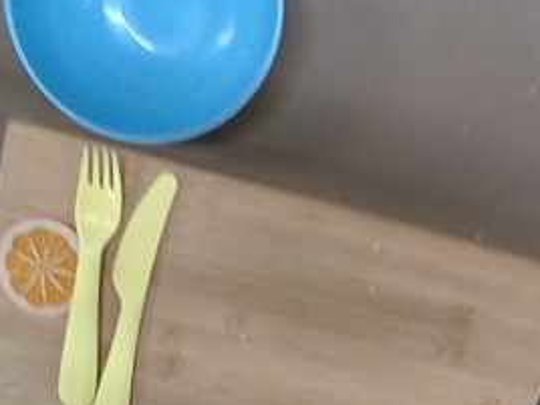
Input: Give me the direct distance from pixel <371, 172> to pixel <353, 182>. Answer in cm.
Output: ~1.2 cm
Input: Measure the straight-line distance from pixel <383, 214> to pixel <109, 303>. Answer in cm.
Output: ~16.6 cm
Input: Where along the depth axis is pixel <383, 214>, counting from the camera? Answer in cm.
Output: ~44.1 cm
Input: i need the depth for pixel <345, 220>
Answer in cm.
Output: ~43.0 cm
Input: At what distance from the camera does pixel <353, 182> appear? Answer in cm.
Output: ~43.9 cm
